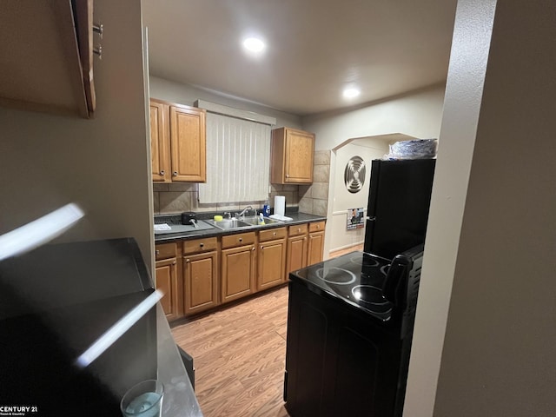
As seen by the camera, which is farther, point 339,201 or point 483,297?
point 339,201

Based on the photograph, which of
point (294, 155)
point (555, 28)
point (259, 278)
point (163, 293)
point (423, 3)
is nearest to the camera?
point (555, 28)

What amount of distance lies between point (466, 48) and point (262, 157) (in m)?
2.77

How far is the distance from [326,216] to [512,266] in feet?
9.34

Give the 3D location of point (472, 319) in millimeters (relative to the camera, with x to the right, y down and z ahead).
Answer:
(528, 301, 617)

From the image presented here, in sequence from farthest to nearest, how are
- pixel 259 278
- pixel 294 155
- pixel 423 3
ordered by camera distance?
pixel 294 155, pixel 259 278, pixel 423 3

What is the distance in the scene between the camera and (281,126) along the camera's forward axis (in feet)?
11.3

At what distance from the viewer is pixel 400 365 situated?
0.90 metres

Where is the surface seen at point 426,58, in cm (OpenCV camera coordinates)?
(115, -116, 176)

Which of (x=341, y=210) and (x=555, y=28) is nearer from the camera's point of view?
(x=555, y=28)

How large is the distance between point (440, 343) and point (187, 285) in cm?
206

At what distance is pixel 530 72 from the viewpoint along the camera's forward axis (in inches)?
20.4

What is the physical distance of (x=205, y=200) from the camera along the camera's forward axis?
2.82m

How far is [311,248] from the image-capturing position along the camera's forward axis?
126 inches

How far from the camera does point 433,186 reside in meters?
0.71

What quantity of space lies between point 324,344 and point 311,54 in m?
2.00

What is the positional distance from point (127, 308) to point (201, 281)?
1930 mm

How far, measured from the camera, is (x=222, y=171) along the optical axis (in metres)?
2.92

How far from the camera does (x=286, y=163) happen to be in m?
3.22

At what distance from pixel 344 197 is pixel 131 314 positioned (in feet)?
14.8

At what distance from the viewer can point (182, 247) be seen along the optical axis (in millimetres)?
2117

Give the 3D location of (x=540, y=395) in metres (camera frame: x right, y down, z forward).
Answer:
(0.63, 0.45, 0.55)

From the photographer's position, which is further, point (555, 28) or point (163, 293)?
point (163, 293)
